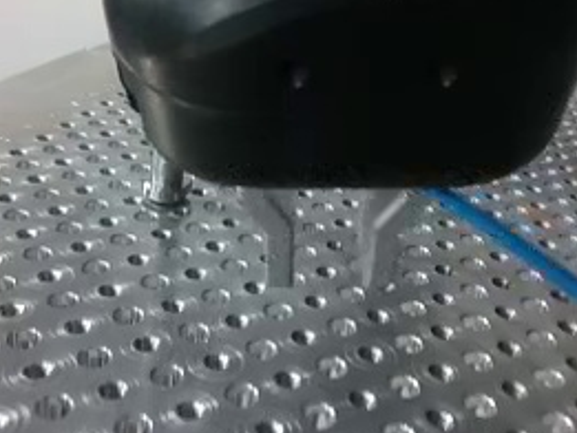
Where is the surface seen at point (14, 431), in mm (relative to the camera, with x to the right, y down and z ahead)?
(-61, 48, 148)

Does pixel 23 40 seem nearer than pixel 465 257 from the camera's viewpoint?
No

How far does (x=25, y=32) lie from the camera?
1.252 meters

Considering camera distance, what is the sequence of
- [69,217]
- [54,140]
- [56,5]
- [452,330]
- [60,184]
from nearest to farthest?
1. [452,330]
2. [69,217]
3. [60,184]
4. [54,140]
5. [56,5]

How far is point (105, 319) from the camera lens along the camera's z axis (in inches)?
7.44

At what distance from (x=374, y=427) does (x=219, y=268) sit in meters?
0.080

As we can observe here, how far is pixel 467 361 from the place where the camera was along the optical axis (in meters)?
0.197

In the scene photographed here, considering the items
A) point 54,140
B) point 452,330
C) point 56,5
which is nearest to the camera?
point 452,330

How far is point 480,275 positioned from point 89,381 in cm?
14.2

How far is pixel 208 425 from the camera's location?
0.158m

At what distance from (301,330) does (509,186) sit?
16.8 cm

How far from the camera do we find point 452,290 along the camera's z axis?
22.9 cm

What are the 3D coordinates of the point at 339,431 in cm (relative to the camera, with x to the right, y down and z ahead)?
(1.2, 5.2, 16.2)

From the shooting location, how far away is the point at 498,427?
0.171 meters

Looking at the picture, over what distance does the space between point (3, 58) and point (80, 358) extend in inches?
49.87

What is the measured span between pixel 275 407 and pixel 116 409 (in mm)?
39

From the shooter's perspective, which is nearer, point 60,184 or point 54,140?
point 60,184

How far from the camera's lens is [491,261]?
25.2 cm

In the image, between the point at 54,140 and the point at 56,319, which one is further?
the point at 54,140

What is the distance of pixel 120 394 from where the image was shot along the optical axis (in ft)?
0.538

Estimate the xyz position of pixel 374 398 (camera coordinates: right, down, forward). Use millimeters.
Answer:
(23, 48, 175)

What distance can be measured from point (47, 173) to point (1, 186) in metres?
0.021

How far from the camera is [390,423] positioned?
16.7 cm
